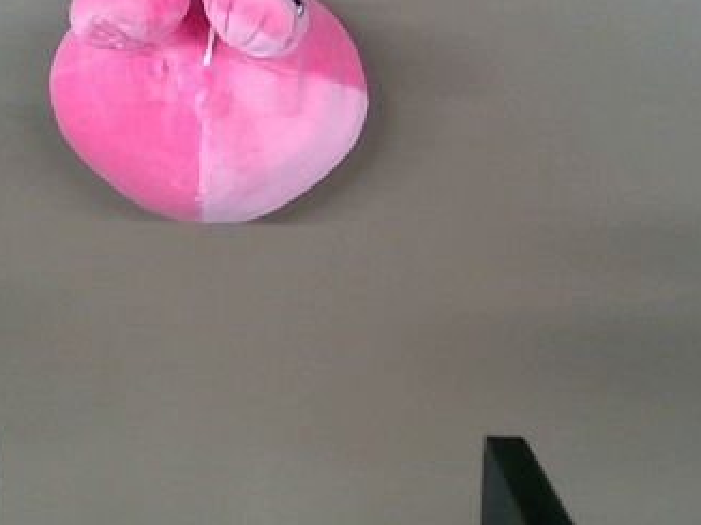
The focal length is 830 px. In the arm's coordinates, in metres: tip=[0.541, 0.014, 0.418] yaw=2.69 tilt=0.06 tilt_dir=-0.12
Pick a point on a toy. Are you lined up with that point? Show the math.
Toy: pixel (211, 99)
Spot straight below the gripper: (309, 180)
Offset right in the picture ≈ -0.049 m
Offset up in the picture ≈ 0.053 m
Picture right, in the arm's axes = (cos(yaw), sin(yaw)) = (cos(2.69), sin(2.69)) = (-0.900, 0.436)
Picture up, in the arm's axes = (-sin(yaw), cos(yaw)) = (-0.436, -0.900)
Move = offset right × picture right + offset up × picture up = -0.049 × (-0.900, 0.436) + 0.053 × (-0.436, -0.900) = (0.021, -0.069) m
Target = tip + move = (0.541, 0.014) + (0.021, -0.069) = (0.562, -0.055) m
Length of the move = √(0.021² + (-0.069)²) = 0.072 m
Lined up (within 0.02 m)? 0.072 ≥ 0.02, so no
